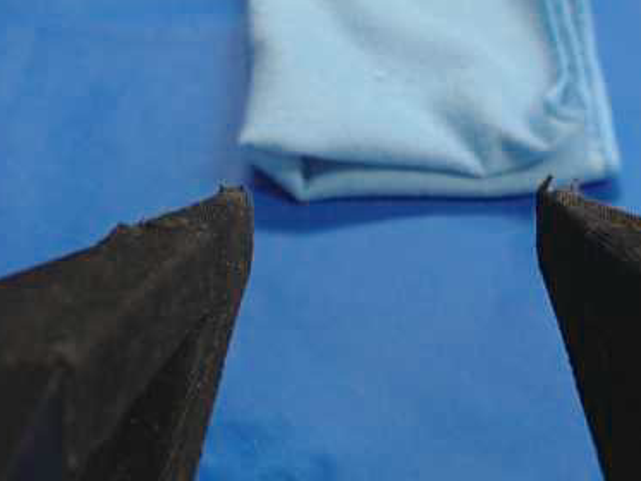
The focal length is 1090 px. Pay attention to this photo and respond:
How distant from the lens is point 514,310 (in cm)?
37.5

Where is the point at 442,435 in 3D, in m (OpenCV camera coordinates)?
(0.038, 0.061, 0.346)

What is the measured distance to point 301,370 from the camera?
1.191 ft

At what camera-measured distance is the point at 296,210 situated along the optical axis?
0.409 meters

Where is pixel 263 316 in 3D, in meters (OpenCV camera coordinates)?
(-0.019, 0.026, 0.376)

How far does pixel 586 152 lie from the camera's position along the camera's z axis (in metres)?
0.412

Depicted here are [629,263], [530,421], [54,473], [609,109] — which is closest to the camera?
[54,473]

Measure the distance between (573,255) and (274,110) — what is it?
28.4 cm

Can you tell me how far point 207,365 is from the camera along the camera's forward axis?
0.469 feet

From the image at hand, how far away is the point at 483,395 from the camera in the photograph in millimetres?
355

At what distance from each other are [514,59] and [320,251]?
12.3 cm

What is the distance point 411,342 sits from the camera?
369 mm

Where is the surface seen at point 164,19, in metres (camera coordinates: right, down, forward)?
(-0.070, -0.099, 0.486)

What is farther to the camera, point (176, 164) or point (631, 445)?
point (176, 164)

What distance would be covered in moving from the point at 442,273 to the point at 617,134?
0.331ft

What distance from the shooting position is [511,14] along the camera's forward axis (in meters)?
0.462

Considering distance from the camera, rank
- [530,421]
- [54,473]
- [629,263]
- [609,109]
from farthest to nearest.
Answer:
1. [609,109]
2. [530,421]
3. [629,263]
4. [54,473]

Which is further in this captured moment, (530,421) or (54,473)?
(530,421)

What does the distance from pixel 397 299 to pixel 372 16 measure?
14.6cm

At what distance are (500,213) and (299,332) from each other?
0.295 ft

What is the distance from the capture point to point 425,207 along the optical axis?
0.408m

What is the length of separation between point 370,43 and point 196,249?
0.337m

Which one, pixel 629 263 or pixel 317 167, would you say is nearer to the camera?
pixel 629 263
